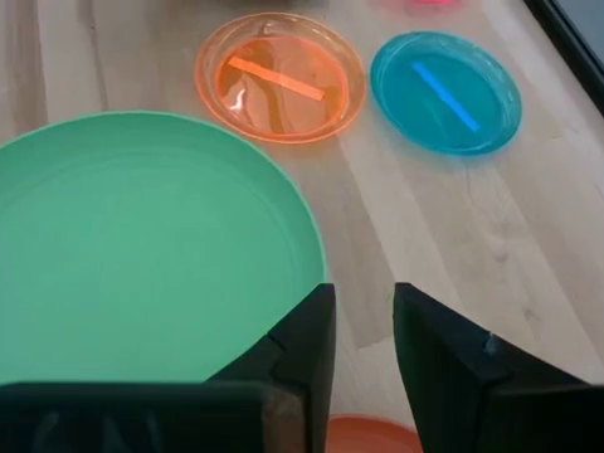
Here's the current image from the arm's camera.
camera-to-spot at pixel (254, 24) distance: 412 mm
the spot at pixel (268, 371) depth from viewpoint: 61 mm
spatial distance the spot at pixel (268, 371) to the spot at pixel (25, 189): 290 mm
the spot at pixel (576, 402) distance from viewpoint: 38 mm
